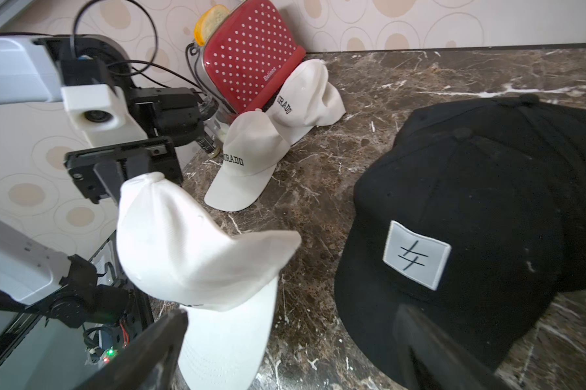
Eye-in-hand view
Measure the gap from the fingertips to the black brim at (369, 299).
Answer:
Around 17.8 cm to the black brim at (369, 299).
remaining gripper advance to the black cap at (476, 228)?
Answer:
It's 7.4 cm.
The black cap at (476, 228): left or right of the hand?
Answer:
Pretty sure it's right.
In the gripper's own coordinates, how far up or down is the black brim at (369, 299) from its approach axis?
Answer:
Go 11.6 cm down.
